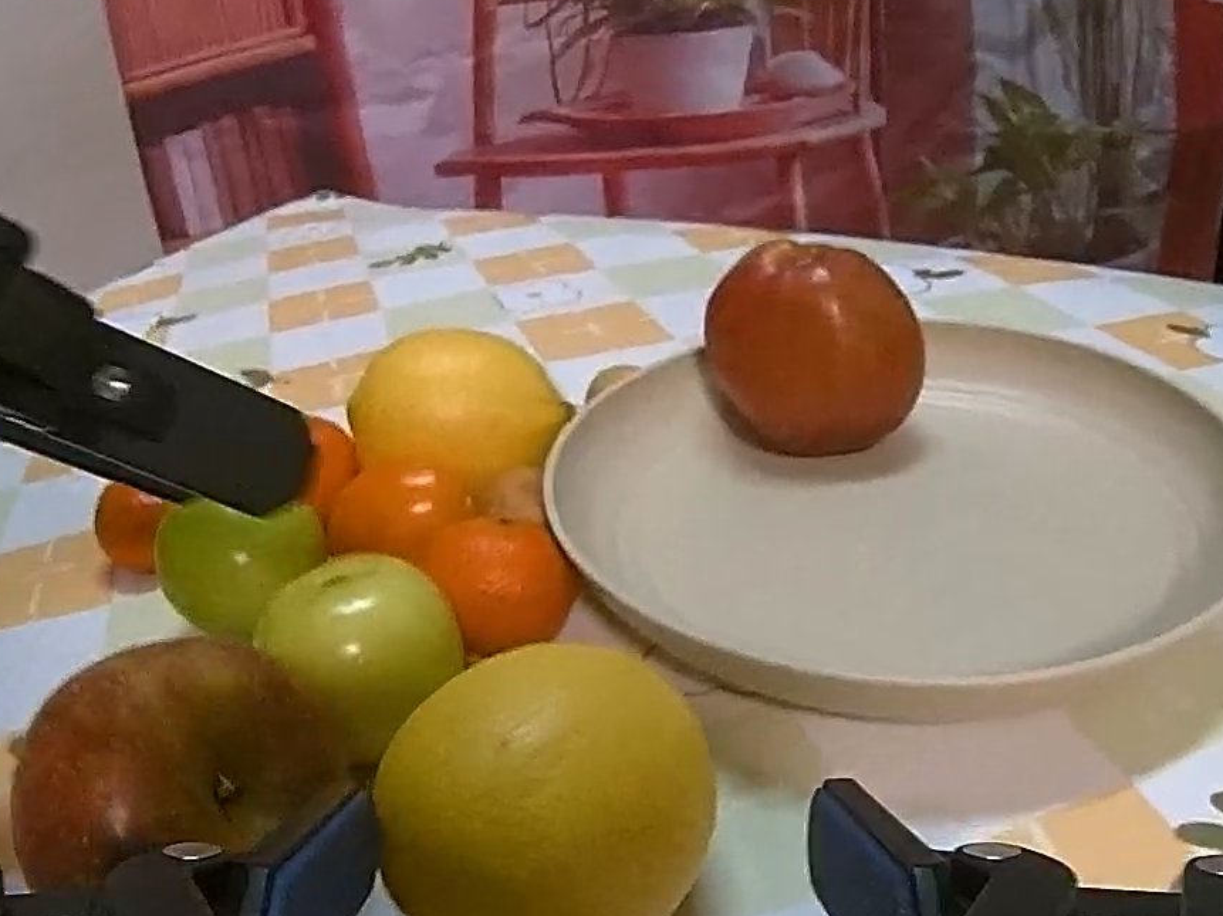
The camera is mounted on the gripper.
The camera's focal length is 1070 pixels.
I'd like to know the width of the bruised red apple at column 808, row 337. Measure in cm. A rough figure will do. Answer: 7
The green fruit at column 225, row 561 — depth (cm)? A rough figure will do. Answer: 25
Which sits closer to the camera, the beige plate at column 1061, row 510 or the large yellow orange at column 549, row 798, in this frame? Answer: large yellow orange
